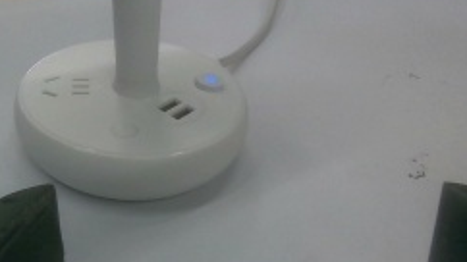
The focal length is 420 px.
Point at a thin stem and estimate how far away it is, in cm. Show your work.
Position in the image: (137, 18)
Edge pixels: (114, 21), (159, 21)
Size in pixels = 159 - 114 = 45 px
Real size ≈ 2.0 cm
Depth = focal length × real size / size in pixels = 420 × 2.0 / 45 = 18.7 cm
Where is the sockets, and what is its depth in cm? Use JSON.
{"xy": [176, 110], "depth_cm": 20.5}
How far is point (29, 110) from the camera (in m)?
0.189
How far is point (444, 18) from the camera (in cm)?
44.5
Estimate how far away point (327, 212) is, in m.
0.207
